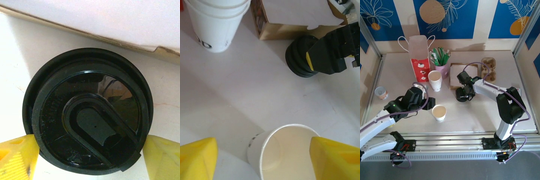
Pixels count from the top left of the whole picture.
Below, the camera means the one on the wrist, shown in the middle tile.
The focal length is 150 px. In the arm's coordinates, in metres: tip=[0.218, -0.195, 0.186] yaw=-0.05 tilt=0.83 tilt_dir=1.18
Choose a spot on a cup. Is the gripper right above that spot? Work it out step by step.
Cup: pixel (285, 153)
Spot straight below the gripper: (228, 140)
Offset right in the picture ≈ 0.101 m
Offset up in the picture ≈ -0.025 m
Picture right, in the arm's axes = (cos(yaw), sin(yaw)) = (cos(-0.05), sin(-0.05)) = (0.999, -0.050)
Picture up, in the arm's axes = (-sin(yaw), cos(yaw)) = (0.050, 0.999)
Move = offset right × picture right + offset up × picture up = 0.101 × (0.999, -0.050) + (-0.025) × (0.050, 0.999) = (0.100, -0.030) m
Goal = tip + move = (0.218, -0.195) + (0.100, -0.030) = (0.318, -0.225) m
Length of the move = √(0.100² + (-0.030)²) = 0.104 m
Lined up (within 0.02 m)? 0.104 ≥ 0.02, so no
